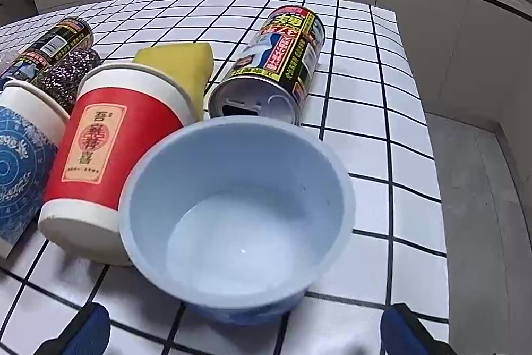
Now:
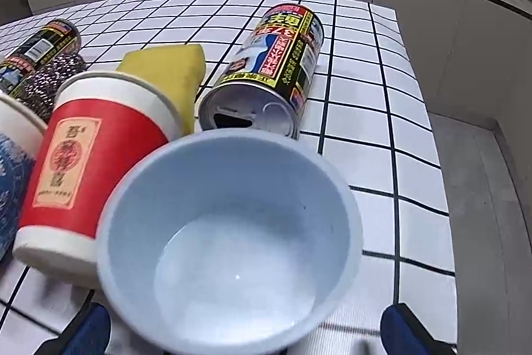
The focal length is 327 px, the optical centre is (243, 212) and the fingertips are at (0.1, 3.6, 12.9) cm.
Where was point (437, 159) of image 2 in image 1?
[431, 151]
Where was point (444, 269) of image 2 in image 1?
[435, 250]
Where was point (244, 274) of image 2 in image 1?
[249, 248]
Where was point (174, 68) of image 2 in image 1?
[185, 64]
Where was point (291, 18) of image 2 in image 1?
[294, 19]
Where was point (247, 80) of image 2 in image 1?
[253, 74]
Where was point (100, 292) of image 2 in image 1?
[116, 267]
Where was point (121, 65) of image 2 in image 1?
[135, 60]
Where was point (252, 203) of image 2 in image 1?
[259, 184]
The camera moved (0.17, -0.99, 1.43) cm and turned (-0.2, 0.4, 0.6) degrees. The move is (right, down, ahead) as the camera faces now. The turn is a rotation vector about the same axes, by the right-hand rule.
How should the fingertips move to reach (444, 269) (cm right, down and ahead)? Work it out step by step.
Match in image 1: (435, 250)
Lens distortion: too large to triangulate
Depth: about 14.2 cm
Right of the camera: about 10.3 cm
Down from the camera: about 2.9 cm
Offset = (right, down, depth) - fingertips = (10.3, 2.9, 14.2) - (0.1, 3.6, 12.9) = (10.2, -0.7, 1.3) cm
Would closing now pinch that exact spot? no
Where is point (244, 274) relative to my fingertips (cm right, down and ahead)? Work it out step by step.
Match in image 1: (249, 248)
Lens distortion: small
With the camera's turn undone = (249, 248) rotated by (0.2, -0.4, -0.6) degrees = (247, 247)
Shift in y = 247 - 274 = -27 px
Pixels from centre = 247 - 212 = 35 px
Depth = (focal length * move down - pixels from centre * move ahead) / shift = (327 * (-0.99) - 35 * 1.43) / (-27) = (-323.73 - 50.05) / (-27) = -373.78 / (-27) = 13.8 cm
Right of the camera = (x - centre x) * depth / focal length = (244 - 243) * 13.8 / 327 = 0.0 cm
Down from the camera = (y - centre y) * depth / focal length = (274 - 212) * 13.8 / 327 = 2.6 cm
Offset = (right, down, depth) - fingertips = (0.0, 2.6, 13.8) - (0.1, 3.6, 12.9) = (-0.1, -1.0, 0.9) cm
Would closing now pinch that exact spot? maybe
